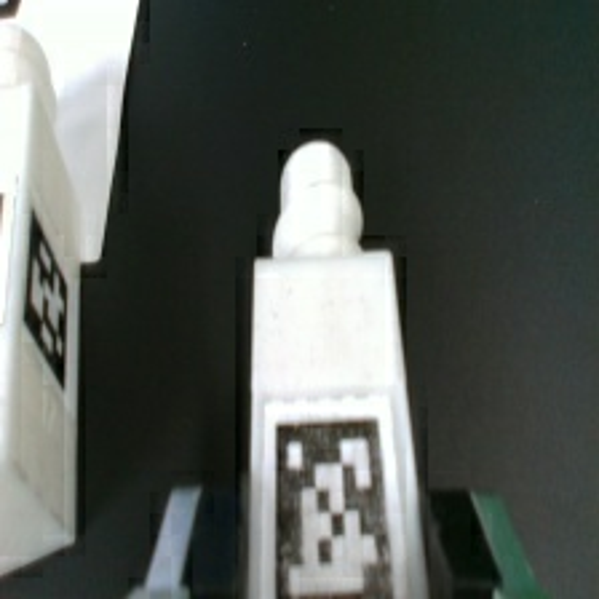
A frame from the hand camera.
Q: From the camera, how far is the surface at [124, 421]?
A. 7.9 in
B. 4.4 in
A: B
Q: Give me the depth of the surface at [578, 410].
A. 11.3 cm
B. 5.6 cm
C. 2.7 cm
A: A
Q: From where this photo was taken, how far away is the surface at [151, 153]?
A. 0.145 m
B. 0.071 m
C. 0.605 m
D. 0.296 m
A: A
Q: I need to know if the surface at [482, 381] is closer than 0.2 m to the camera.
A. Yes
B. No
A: A
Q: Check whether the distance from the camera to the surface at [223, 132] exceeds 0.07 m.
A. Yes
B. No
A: A
